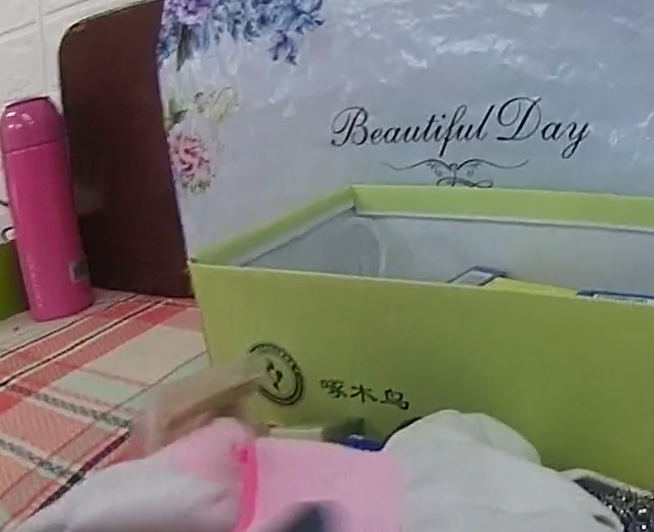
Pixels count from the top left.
Question: Guess how far the spot at <259, 366> is from the lens. [mm]
Answer: around 344 mm

Question: please estimate depth for the lime-green open box @ <516, 349>
[mm]
Answer: around 259 mm

Question: If I drew a straight line from the spot at <296, 210> to the pink bottle @ <43, 210>, how long would it be (mm)?
Answer: around 295 mm

Question: What's the distance from my viewpoint to the spot at <190, 27> (mm)?
Answer: around 513 mm

Question: Can you tell how far the pink bottle @ <43, 210> is from the camera (mm)?
Answer: around 592 mm

Question: From where the camera stands, is the spot at <296, 210> or the spot at <584, 503> closer?
Answer: the spot at <584, 503>

Question: Estimate depth: the spot at <301, 236>. [mm]
Answer: around 425 mm

